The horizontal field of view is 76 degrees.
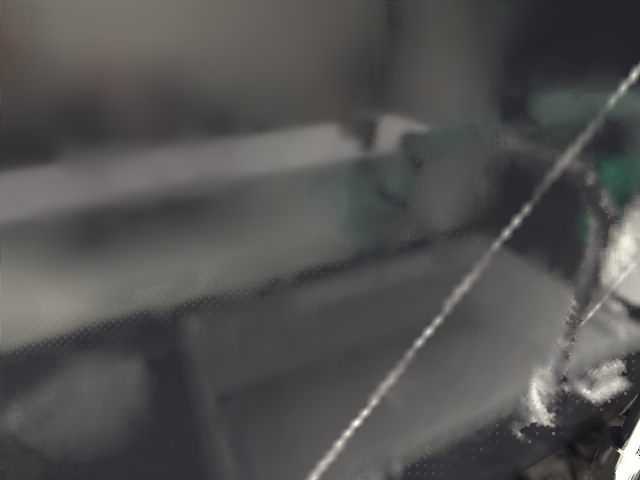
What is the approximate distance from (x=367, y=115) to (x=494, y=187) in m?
0.114

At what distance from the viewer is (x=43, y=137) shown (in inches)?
6.06

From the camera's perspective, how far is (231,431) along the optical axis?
0.872 ft

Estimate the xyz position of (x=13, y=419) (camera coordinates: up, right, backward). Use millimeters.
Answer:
(-86, -147, -198)

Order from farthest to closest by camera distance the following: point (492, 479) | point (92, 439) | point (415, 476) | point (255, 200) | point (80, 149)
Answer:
point (492, 479), point (415, 476), point (92, 439), point (255, 200), point (80, 149)

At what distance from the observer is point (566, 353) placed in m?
0.427

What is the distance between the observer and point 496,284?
1.048 ft

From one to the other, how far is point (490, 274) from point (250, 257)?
0.627ft

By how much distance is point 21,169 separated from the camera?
155 millimetres

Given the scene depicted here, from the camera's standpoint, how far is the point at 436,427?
378 mm

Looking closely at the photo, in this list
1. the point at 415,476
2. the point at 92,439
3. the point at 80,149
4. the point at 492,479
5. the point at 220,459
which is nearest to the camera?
the point at 80,149

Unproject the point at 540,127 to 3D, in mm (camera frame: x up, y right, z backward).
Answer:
(72, 141, -264)

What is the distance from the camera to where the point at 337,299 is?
0.835 feet

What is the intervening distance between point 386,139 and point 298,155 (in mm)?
50

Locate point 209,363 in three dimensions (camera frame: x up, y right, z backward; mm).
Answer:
(-70, -63, -234)

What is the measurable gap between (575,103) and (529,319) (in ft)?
0.612

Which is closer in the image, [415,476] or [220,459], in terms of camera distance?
[220,459]

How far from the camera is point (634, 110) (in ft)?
0.977

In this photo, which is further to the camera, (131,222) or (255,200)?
(255,200)

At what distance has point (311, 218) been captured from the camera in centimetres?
22.0

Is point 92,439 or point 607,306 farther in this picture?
point 607,306

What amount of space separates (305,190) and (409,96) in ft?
0.238

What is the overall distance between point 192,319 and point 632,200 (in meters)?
0.366
